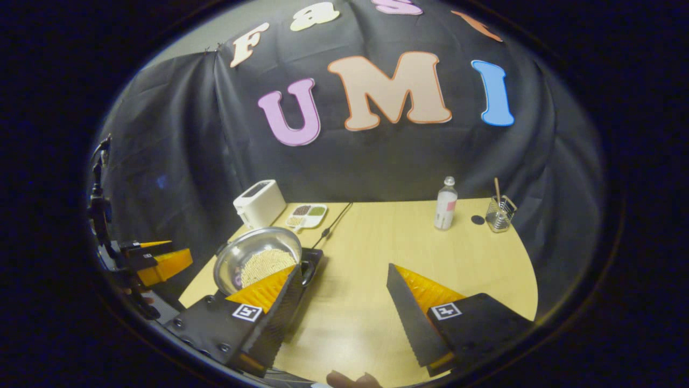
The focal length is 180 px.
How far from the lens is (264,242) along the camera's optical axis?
458 millimetres

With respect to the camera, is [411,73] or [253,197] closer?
[411,73]

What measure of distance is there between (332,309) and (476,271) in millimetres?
397

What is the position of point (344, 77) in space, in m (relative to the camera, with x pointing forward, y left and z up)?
(0.432, 0.004, 0.447)

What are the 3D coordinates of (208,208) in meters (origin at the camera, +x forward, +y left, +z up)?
(0.669, 0.701, -0.060)

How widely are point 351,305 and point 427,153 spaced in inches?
22.96

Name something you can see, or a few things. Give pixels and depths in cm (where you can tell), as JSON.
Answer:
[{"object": "pot", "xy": [252, 246], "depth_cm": 44.2}, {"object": "clear bottle", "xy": [445, 203]}, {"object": "glass holder", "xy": [498, 214]}, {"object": "cooktop", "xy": [316, 255], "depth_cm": 44.0}]

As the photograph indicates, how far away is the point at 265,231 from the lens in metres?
0.46

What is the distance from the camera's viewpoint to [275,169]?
0.73 m

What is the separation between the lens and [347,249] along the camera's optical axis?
0.52 metres

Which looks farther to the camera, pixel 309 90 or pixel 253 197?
pixel 253 197

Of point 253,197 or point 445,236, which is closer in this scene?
point 445,236

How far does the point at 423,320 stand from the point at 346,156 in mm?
619

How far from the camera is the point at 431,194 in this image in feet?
2.11

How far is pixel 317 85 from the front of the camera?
1.543ft

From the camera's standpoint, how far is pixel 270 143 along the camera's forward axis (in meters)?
0.65

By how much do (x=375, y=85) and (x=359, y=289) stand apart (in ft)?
2.21

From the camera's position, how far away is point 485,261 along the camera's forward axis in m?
0.35
